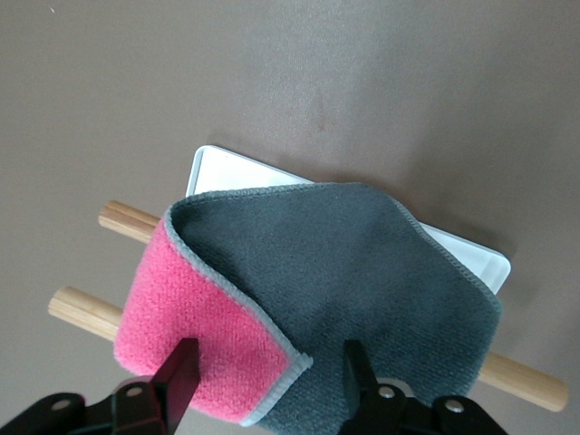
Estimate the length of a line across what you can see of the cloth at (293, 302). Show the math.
Real size ≈ 15.5 cm
Edge pixels: (143, 255), (482, 362)
Size in the image = √((482 − 143)² + (362 − 255)²) = 355 px
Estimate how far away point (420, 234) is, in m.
0.200
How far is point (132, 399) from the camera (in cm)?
10.7
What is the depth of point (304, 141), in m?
0.252
